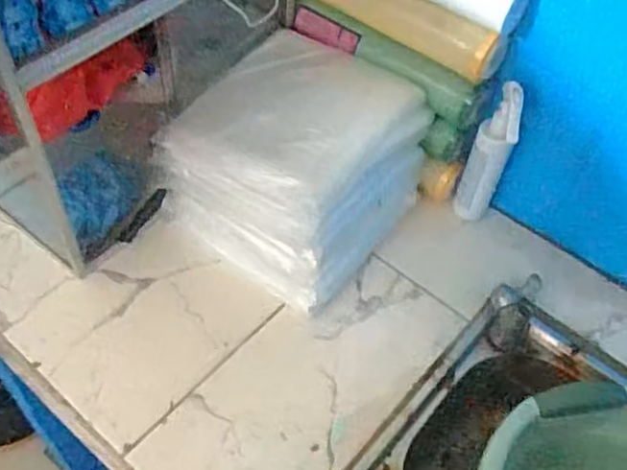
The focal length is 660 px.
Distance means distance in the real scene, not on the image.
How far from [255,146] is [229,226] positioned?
120 millimetres

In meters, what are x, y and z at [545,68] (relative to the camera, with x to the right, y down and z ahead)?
(0.278, -0.199, 0.788)

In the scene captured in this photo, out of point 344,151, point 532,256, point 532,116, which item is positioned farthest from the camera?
point 532,256

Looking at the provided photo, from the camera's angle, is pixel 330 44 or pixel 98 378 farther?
pixel 330 44

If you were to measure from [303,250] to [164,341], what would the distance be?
0.697 ft

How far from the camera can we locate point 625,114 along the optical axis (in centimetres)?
77.8

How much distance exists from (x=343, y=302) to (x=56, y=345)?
35.9 cm

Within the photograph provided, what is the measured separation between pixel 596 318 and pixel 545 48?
361 mm

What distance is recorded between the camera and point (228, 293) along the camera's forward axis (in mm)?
848

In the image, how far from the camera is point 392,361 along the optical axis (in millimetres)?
820

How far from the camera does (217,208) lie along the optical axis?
825 millimetres

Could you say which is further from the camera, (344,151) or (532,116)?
(532,116)

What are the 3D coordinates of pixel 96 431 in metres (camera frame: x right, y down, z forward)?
(-0.244, 0.221, 0.740)

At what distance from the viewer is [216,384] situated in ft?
2.561

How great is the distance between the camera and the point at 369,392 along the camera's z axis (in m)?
0.793

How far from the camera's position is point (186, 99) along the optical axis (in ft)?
2.760

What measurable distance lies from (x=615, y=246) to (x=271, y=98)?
0.502 metres

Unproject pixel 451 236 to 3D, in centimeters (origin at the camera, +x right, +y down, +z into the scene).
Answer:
(19.7, 0.2, 94.0)

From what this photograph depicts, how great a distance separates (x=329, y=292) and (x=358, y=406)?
0.146m

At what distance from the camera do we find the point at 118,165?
0.851 m

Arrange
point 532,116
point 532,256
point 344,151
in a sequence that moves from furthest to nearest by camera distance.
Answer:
1. point 532,256
2. point 532,116
3. point 344,151

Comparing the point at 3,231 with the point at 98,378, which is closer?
the point at 98,378

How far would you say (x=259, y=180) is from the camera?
75.0 cm
